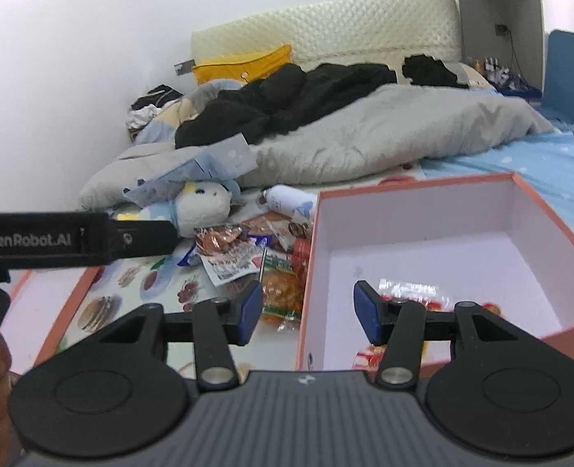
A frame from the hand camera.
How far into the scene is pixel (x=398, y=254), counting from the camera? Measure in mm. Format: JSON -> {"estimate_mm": 484}
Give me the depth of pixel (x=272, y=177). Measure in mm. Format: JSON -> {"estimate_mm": 729}
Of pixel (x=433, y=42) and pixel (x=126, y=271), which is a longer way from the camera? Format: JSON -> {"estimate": "pixel (x=433, y=42)"}
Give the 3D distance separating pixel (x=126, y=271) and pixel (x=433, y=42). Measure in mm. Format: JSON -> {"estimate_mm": 2068}
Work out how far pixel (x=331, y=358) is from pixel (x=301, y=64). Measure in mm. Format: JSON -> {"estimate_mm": 1854}
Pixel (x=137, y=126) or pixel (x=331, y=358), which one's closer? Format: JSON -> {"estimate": "pixel (x=331, y=358)"}
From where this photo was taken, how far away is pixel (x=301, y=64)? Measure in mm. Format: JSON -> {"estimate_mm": 1748}
